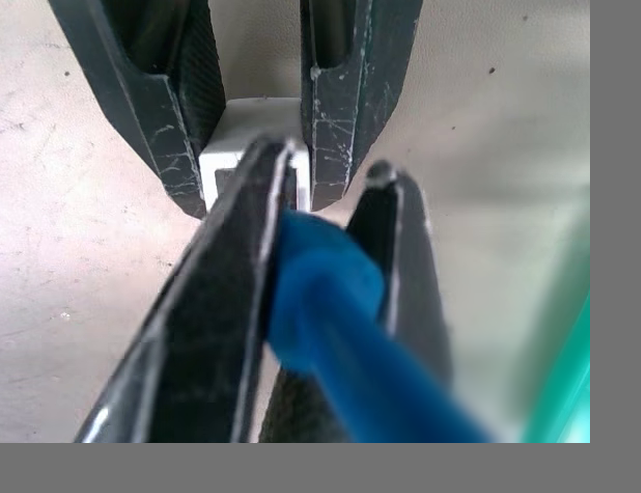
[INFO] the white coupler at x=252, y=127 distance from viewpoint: 73 millimeters
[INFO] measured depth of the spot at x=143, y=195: 100 millimeters
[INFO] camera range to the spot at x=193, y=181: 72 millimeters
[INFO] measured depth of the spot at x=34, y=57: 87 millimeters
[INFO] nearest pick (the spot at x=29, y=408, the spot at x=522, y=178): the spot at x=522, y=178
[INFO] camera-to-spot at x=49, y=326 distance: 117 millimeters
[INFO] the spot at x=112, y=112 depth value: 63 millimeters
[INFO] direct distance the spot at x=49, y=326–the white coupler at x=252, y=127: 90 millimeters
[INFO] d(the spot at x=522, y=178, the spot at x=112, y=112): 95 millimeters
